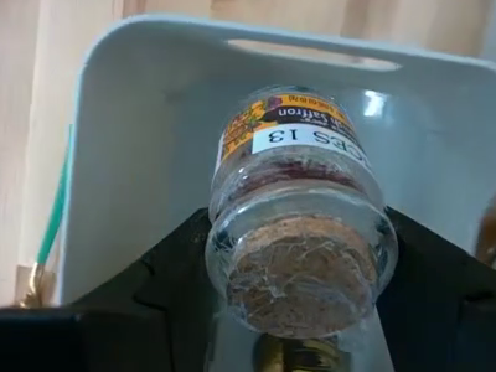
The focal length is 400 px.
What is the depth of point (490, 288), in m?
0.06
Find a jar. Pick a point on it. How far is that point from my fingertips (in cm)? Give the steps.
Where the fingertips would meet: pixel (288, 223), depth ≈ 11.0 cm
Jar: pixel (301, 243), depth ≈ 7.4 cm
Ahead = object depth − fingertip depth = 7.4 − 11.0 = -3.6 cm
Right of the fingertips ≈ -0.1 cm
Down from the fingertips ≈ -0.2 cm
Distance = √(ahead² + right² + down²) = √((-3.6)² + (-0.1)² + (-0.2)²) = 3.6 cm
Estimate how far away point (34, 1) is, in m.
0.20
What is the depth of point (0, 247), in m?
0.22
